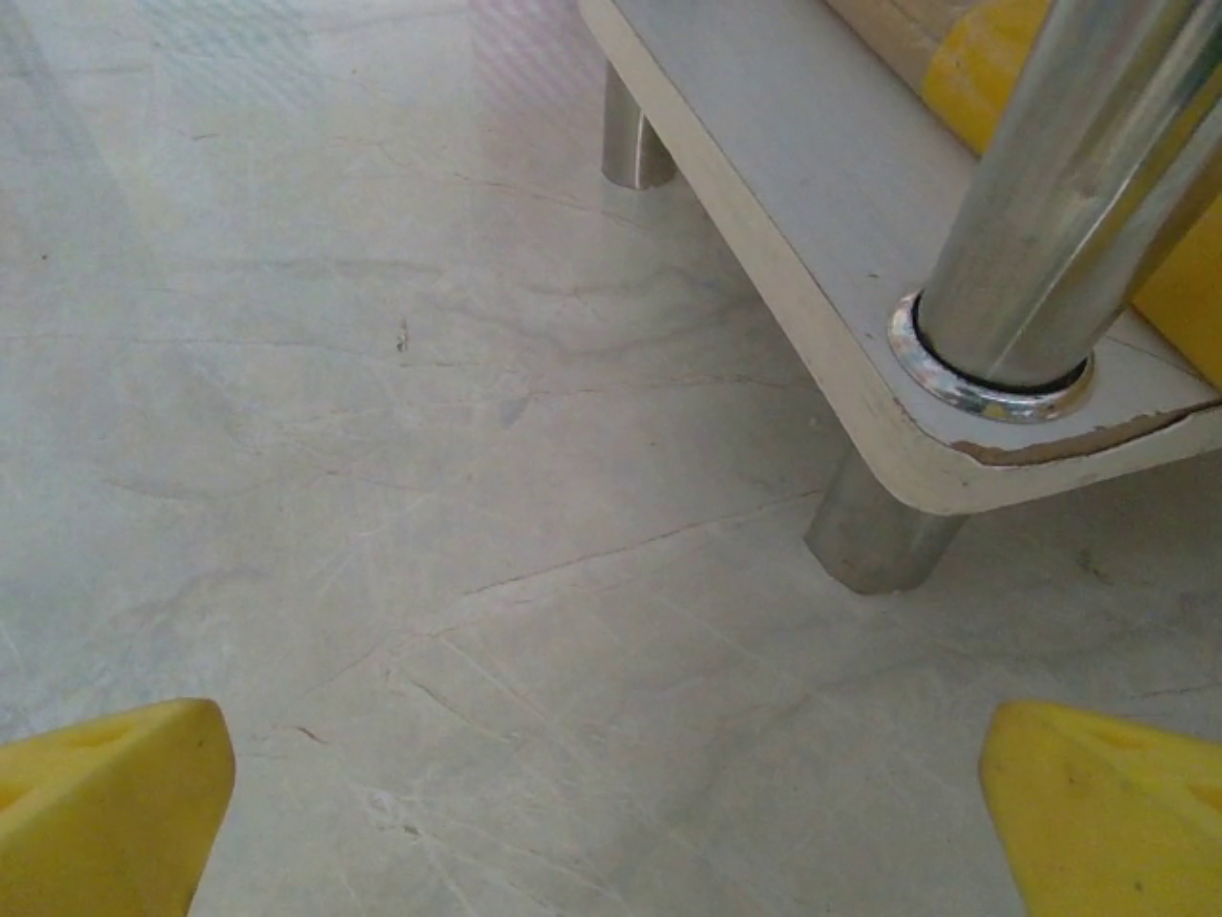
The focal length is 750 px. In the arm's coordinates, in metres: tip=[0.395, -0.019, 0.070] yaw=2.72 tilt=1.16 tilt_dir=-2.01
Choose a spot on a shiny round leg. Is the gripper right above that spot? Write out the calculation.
Shiny round leg: at (1072, 190)
Going straight down, the gripper lands at: (596, 846)
Gap right in the picture ≈ 0.052 m
Gap up in the picture ≈ 0.045 m
Picture right, in the arm's axes = (cos(yaw), sin(yaw)) = (cos(2.72), sin(2.72)) = (-0.912, 0.409)
Picture up, in the arm's axes = (-sin(yaw), cos(yaw)) = (-0.409, -0.912)
Move = gap right * picture right + gap up * picture up = 0.052 * (-0.912, 0.409) + 0.045 * (-0.409, -0.912) = (-0.066, -0.020) m
New position = tip + move = (0.395, -0.019) + (-0.066, -0.020) = (0.329, -0.039) m
Length of the move = sqrt((-0.066)^2 + (-0.020)^2) = 0.069 m
Lined up (within 0.02 m)? 0.069 >= 0.02, so no
